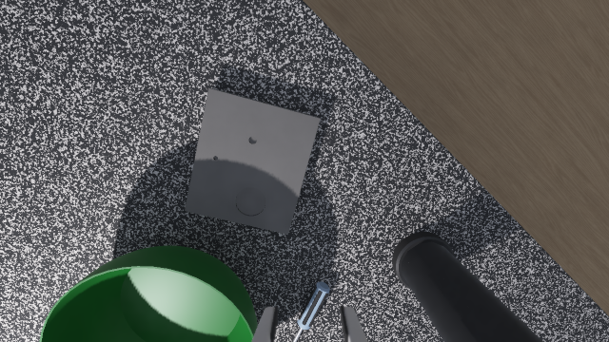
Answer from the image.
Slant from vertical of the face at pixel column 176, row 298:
90°
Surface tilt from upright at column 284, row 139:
90°
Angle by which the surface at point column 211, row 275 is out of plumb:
3°
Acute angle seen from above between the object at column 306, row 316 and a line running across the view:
65°
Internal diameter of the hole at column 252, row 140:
1.0 cm
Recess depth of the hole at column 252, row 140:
0.3 cm
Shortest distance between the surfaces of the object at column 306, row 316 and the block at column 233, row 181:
9.7 cm
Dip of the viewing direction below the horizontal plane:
77°
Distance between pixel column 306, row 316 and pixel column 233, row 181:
23.3 cm
